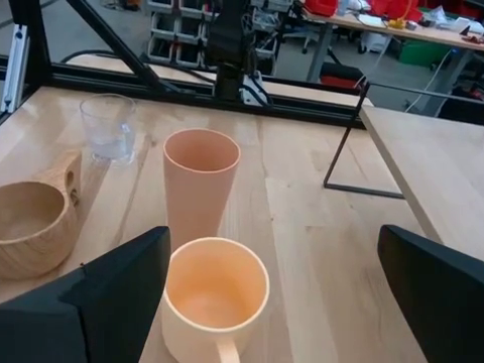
Does a band rising from the image's bottom edge touch the wooden cup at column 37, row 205 before it touches the orange handled mug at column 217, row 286?
=> no
If you widened the canvas to add room next to the wooden cup on the side away from the orange handled mug, which edge would you extend, right or left?
=> left
If the robot clears objects from left to right in the image, which does it pick first, the wooden cup or the orange handled mug?
=> the wooden cup
Were the photo printed and hung upside down on a wall, which of the orange handled mug or the wooden cup would be seen nearer the ceiling?
=> the orange handled mug
